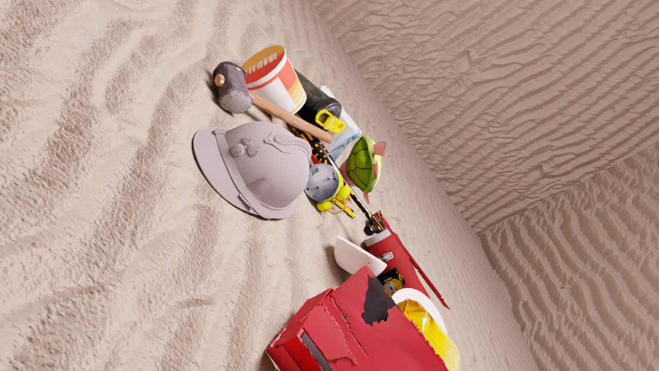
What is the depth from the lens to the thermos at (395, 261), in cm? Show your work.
Opposite edges: (385, 229), (429, 296)
Physical span parallel to the image plane ≈ 19.7 cm
Apparent span = √((429 - 385)² + (296 - 229)²) = 80 px
Focal length ≈ 470 px
Depth = focal length · physical span / apparent span = 470 · 19.7 / 80 = 115.7 cm
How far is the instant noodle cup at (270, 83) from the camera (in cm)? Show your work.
Opposite edges: (263, 48), (294, 114)
Physical span parallel to the image plane ≈ 16.2 cm
Apparent span = √((294 - 263)² + (114 - 48)²) = 73 px
Depth = focal length · physical span / apparent span = 470 · 16.2 / 73 = 104.3 cm
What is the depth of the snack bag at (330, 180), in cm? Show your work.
Opposite edges: (304, 190), (350, 190)
Physical span parallel to the image plane ≈ 11.2 cm
Apparent span = 350 - 304 = 46 px
Depth = focal length · physical span / apparent span = 470 · 11.2 / 46 = 114.4 cm
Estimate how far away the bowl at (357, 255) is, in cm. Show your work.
Opposite edges: (334, 244), (381, 273)
Physical span parallel to the image plane ≈ 11.1 cm
Apparent span = √((381 - 334)² + (273 - 244)²) = 55 px
Depth = focal length · physical span / apparent span = 470 · 11.1 / 55 = 94.9 cm
